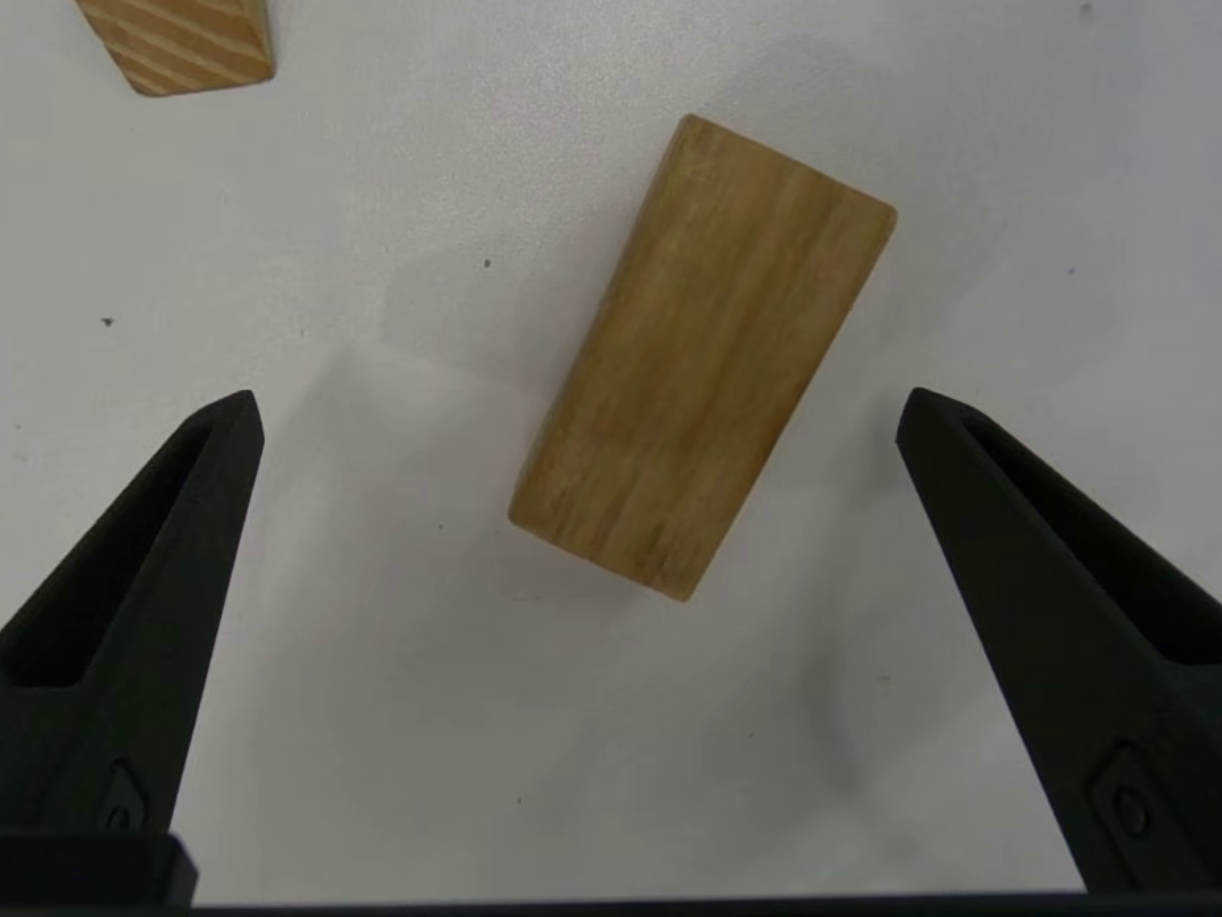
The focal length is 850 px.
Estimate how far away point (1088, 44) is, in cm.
12.0
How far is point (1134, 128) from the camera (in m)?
0.123
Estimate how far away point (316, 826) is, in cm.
18.1
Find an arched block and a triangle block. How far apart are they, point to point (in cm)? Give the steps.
Arched block: pixel (705, 357), depth ≈ 11.2 cm
Triangle block: pixel (173, 28), depth ≈ 12.9 cm
Offset across the image ≈ 9.4 cm
Depth offset = 12.9 - 11.2 = 1.7 cm
Total distance = √(offset across the image² + depth offset²) = √(9.4² + 1.7²) = 9.6 cm
